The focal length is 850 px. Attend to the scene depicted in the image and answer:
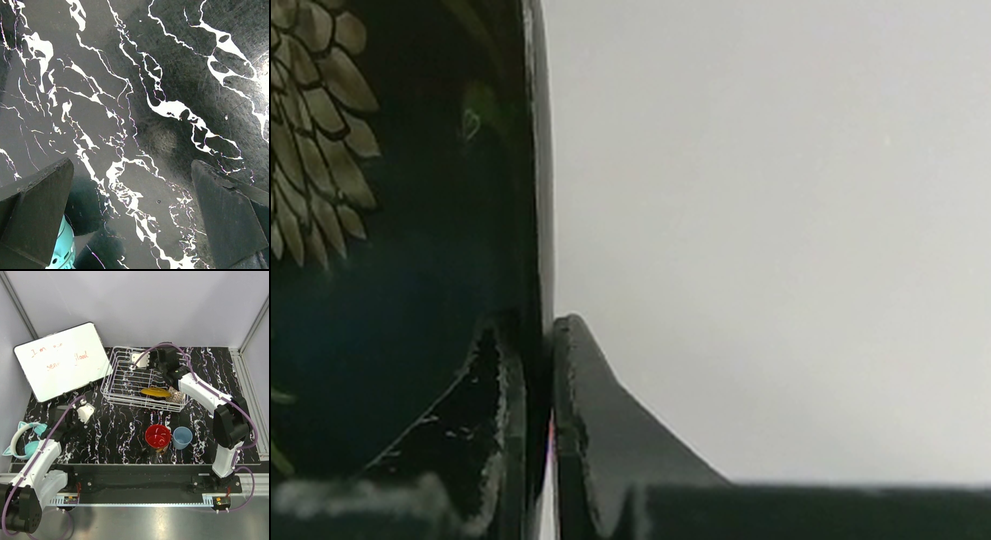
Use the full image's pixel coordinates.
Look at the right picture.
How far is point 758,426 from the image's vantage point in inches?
19.44

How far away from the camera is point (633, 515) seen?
3.4 centimetres

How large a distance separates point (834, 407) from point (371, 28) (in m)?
0.380

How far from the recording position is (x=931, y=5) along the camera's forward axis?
34.7 cm

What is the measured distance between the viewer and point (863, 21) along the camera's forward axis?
0.359 metres

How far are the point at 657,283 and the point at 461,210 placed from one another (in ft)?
1.071

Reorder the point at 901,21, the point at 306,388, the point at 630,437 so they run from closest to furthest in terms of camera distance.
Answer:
the point at 630,437 → the point at 306,388 → the point at 901,21

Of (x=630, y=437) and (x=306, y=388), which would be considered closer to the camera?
(x=630, y=437)

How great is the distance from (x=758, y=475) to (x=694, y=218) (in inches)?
16.01

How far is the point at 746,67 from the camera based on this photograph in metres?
0.387

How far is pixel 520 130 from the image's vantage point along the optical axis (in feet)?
0.428

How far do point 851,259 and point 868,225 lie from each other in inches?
0.83

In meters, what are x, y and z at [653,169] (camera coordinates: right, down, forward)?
(0.011, -0.051, 0.431)

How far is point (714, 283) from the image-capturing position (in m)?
0.454

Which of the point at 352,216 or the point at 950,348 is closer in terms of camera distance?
the point at 352,216

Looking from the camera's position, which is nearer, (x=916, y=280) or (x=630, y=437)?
(x=630, y=437)

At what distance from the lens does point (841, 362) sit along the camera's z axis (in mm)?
452

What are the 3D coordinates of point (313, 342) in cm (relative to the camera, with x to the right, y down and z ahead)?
(-6.9, 1.6, 17.8)

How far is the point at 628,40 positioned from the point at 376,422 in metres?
0.268

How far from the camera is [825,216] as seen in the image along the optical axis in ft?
1.354

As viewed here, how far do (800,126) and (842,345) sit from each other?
0.394 feet

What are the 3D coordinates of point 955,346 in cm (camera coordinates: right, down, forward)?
(15.4, 3.5, 42.6)

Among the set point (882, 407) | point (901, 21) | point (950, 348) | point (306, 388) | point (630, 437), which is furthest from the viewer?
point (882, 407)
